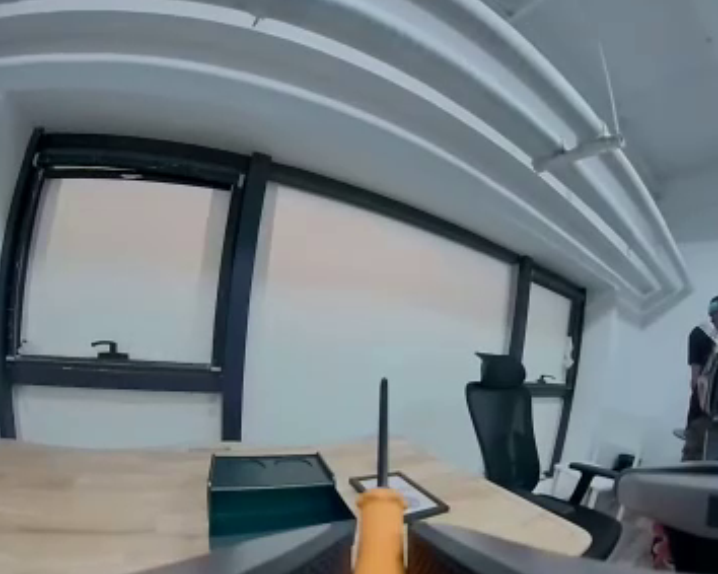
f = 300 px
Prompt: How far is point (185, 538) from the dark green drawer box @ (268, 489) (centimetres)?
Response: 16.5

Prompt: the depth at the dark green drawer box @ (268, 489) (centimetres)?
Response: 44.8

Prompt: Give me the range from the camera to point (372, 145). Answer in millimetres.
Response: 1167

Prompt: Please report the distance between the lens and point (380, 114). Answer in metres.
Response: 1.117

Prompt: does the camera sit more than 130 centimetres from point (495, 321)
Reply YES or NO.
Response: YES

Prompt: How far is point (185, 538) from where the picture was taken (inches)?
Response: 13.4

